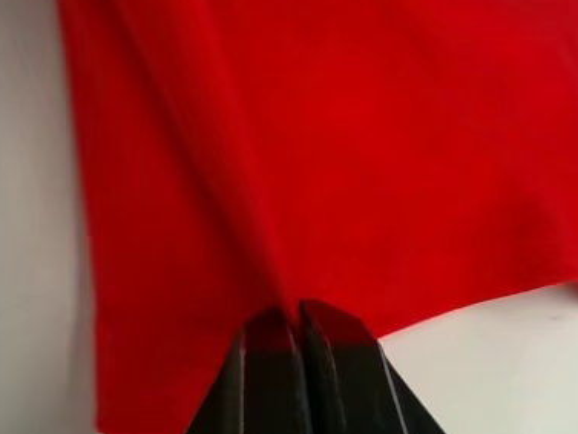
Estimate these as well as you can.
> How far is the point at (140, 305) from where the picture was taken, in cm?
That's 11.0 cm.
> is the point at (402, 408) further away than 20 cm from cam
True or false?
false
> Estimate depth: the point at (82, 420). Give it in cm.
Somewhere near 9.8 cm.
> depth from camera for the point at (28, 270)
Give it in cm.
Approximately 10.4 cm.
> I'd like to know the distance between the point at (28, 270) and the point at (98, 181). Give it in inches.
Around 0.8 in.
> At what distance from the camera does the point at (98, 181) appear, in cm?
Depth: 11.4 cm.
